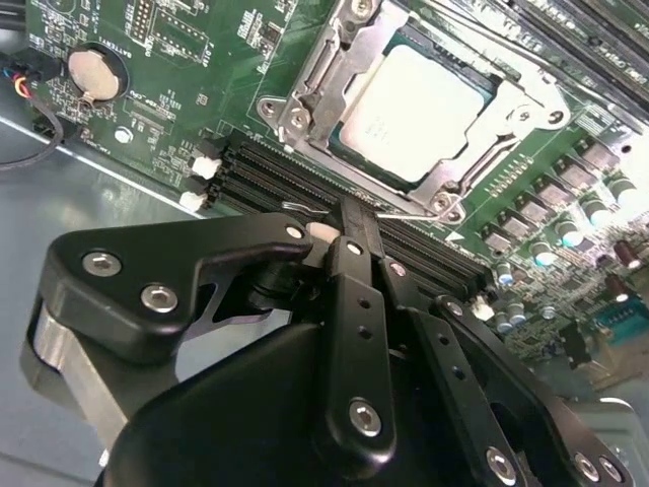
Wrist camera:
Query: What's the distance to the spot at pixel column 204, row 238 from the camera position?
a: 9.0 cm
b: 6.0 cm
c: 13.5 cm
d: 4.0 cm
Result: a
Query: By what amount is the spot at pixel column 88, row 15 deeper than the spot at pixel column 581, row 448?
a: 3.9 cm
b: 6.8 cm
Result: b
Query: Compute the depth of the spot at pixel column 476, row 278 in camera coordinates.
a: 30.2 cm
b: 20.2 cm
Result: b
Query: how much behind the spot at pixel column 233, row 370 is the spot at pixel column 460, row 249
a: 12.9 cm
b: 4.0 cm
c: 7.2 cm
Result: a
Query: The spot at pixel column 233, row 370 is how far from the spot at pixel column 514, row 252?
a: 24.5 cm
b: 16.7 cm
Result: b
